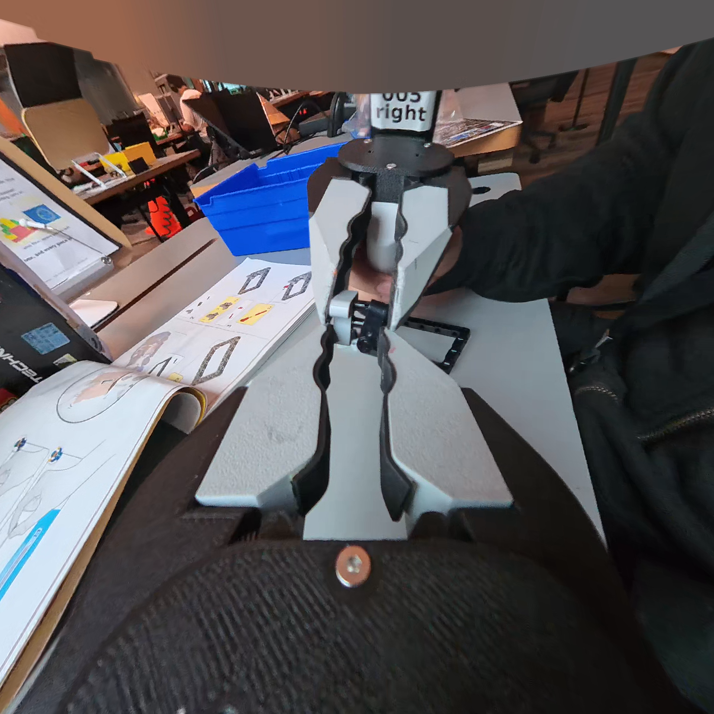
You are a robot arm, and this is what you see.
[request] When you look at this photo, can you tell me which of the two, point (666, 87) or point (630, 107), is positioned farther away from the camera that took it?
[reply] point (630, 107)
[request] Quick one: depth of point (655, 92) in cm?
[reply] 24.3 centimeters
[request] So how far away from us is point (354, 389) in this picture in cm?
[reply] 25.6 centimeters
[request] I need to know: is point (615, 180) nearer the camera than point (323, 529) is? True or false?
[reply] false
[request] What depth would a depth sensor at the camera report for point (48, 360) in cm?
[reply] 31.0 centimeters
